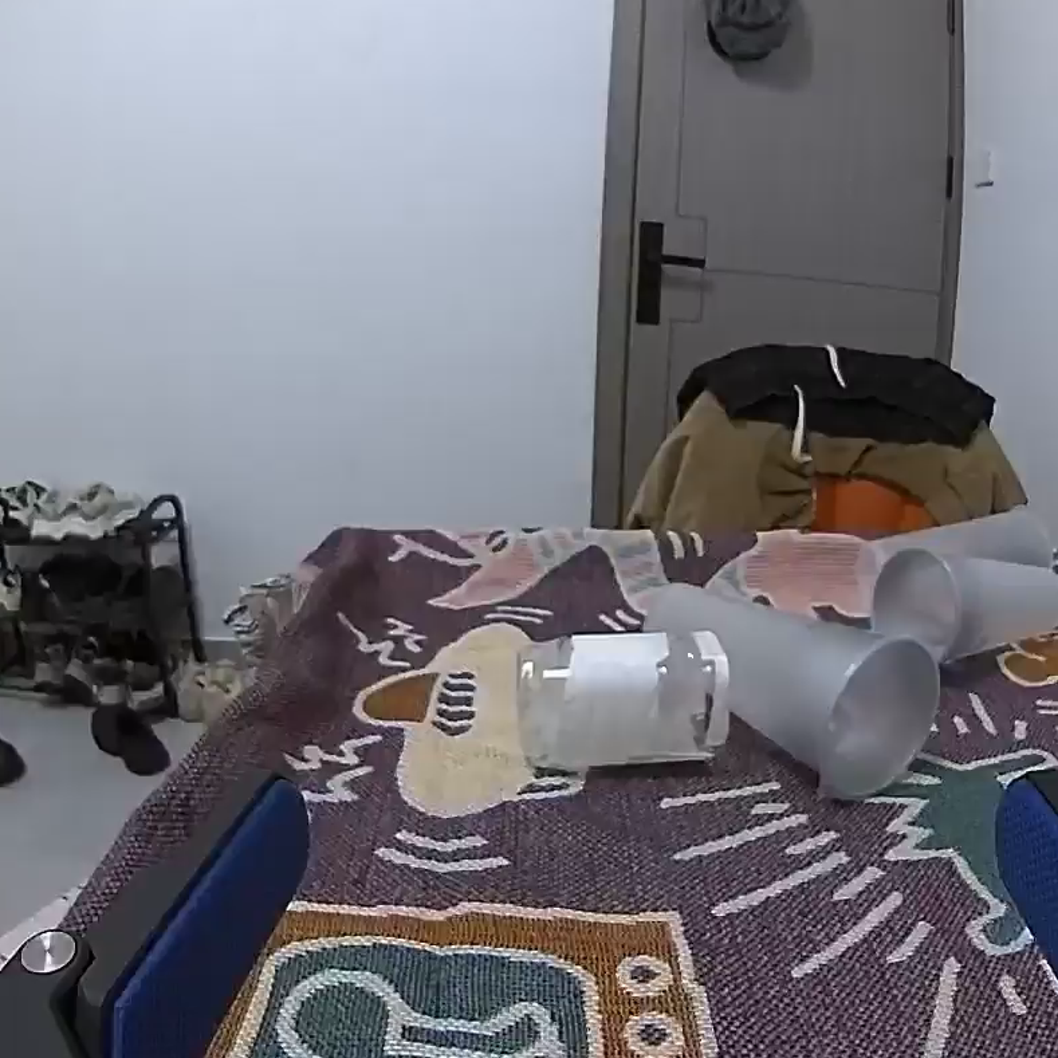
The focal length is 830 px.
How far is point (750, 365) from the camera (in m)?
1.284
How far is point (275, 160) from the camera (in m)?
1.604
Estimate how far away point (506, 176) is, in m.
1.704
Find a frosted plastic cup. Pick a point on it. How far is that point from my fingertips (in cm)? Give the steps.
Where the fingertips would meet: pixel (645, 748), depth ≈ 13.1 cm
Frosted plastic cup: pixel (956, 609), depth ≈ 49.8 cm
Forward = object depth - fingertip depth = 49.8 - 13.1 = 36.7 cm
Right of the fingertips ≈ 19.7 cm
Down from the fingertips ≈ 1.4 cm
Distance = √(forward² + right² + down²) = √(36.7² + 19.7² + 1.4²) = 41.7 cm
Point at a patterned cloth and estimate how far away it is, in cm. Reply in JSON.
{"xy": [695, 1051], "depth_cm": 24.0}
